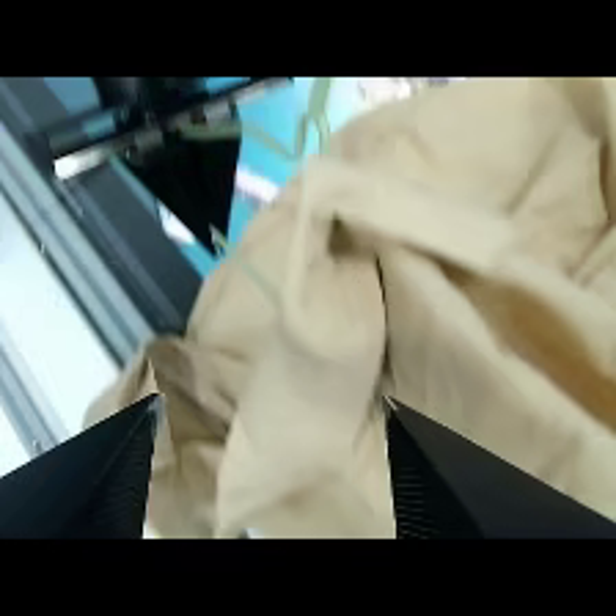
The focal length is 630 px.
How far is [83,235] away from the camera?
1.963ft

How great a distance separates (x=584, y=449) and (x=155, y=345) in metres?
0.339

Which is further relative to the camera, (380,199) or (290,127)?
(290,127)

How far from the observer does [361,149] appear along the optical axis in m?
0.537

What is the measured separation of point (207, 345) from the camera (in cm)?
47.8

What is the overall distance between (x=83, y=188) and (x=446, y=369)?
1.641ft

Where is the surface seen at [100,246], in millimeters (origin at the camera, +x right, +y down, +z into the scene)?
(-156, -89, 589)

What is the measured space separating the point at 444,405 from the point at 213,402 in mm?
275

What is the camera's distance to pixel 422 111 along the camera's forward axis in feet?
1.742

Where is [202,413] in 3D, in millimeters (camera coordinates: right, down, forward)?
(-48, 53, 463)

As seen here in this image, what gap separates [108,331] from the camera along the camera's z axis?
0.558 meters

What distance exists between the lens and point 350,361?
210 millimetres

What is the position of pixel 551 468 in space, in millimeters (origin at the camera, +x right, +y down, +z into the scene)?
(83, 37, 184)

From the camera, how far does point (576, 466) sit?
18.0 cm

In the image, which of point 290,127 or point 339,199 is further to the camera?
point 290,127

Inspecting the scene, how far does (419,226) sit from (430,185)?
0.322 m

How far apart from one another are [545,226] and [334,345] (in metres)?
0.329

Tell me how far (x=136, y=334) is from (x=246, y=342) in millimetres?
127

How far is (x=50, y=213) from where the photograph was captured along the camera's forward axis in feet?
2.025

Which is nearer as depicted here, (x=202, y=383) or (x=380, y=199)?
(x=380, y=199)

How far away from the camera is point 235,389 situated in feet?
1.517
